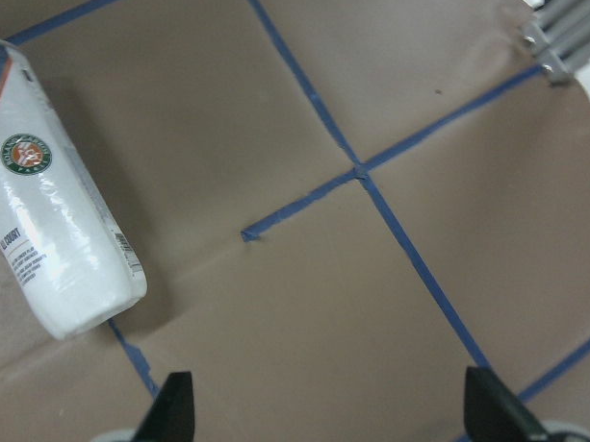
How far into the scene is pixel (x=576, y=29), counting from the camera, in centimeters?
38.1 cm
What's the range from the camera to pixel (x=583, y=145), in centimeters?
40.6 cm
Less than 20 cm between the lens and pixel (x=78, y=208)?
no
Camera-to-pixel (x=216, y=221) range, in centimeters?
35.6 cm
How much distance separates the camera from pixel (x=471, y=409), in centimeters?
14.2 cm
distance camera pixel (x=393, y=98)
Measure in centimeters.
38.8 cm
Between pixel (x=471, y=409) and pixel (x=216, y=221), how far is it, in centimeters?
25.2 cm
